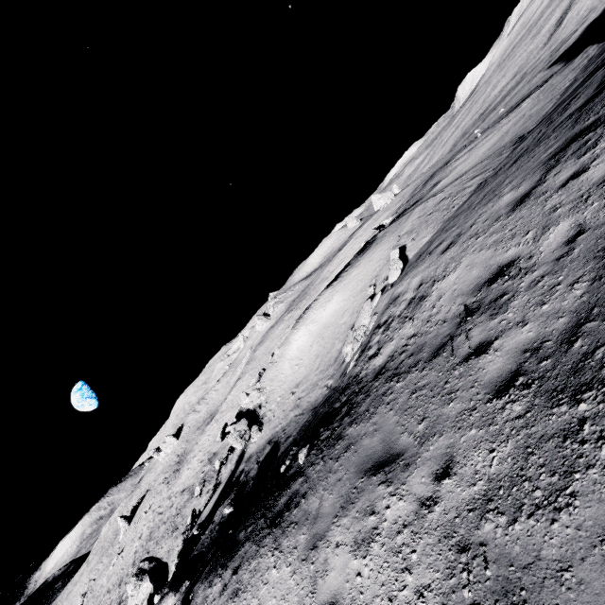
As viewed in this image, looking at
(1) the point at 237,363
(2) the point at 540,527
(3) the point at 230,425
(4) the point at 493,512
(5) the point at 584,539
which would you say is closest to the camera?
(5) the point at 584,539

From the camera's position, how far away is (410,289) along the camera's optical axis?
9070mm

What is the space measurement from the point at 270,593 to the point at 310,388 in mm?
10045

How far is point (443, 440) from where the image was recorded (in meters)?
4.07

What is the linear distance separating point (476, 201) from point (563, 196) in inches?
181

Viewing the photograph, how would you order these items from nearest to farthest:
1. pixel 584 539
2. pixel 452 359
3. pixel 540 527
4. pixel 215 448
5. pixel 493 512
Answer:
pixel 584 539, pixel 540 527, pixel 493 512, pixel 452 359, pixel 215 448

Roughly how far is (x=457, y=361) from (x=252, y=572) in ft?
18.9

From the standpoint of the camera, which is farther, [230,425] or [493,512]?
[230,425]

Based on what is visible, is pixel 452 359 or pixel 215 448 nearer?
pixel 452 359

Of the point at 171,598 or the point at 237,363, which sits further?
the point at 237,363

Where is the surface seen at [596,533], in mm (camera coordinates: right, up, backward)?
(2019, -1585, -2074)

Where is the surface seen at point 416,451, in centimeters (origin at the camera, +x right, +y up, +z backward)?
(165, -216, -439)

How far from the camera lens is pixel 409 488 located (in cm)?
399

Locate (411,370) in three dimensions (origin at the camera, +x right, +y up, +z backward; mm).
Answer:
(2291, -1418, -6348)

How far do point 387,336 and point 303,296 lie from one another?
35970 millimetres

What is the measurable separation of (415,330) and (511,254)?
2623 millimetres

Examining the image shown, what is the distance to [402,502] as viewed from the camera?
3951 millimetres

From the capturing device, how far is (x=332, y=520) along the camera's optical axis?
4938 mm

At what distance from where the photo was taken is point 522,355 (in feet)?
12.9

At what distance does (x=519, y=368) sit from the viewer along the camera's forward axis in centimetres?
382

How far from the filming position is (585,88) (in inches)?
358

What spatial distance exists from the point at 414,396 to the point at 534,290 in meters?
2.58

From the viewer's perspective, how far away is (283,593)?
4.85m
